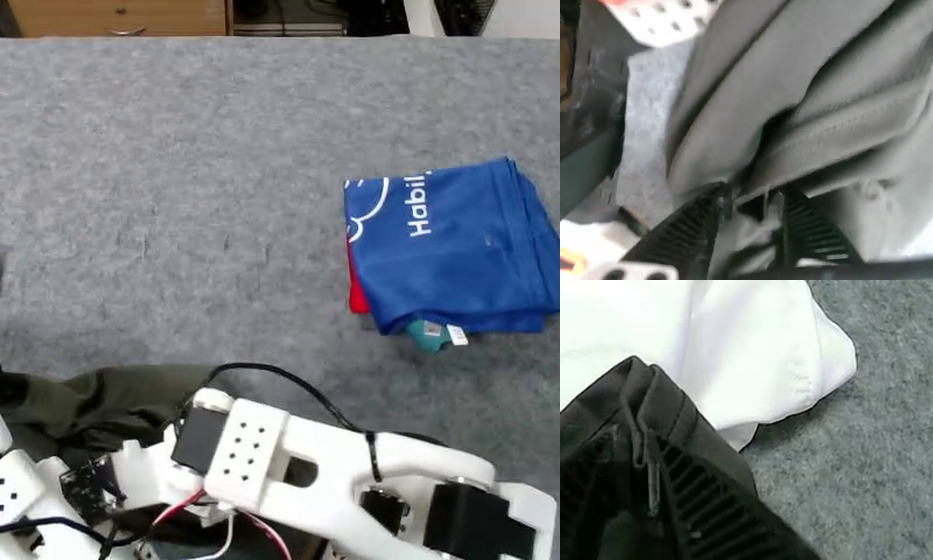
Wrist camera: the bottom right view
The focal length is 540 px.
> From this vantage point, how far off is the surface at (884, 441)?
0.25 m
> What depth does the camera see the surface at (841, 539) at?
0.23 m
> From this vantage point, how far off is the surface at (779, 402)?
0.23 m
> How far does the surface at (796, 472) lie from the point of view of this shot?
0.23 m
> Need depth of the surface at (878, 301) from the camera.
0.28 m
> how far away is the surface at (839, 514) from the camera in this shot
0.23 m
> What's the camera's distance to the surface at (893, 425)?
0.25 m
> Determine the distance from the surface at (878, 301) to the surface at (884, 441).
0.07 m
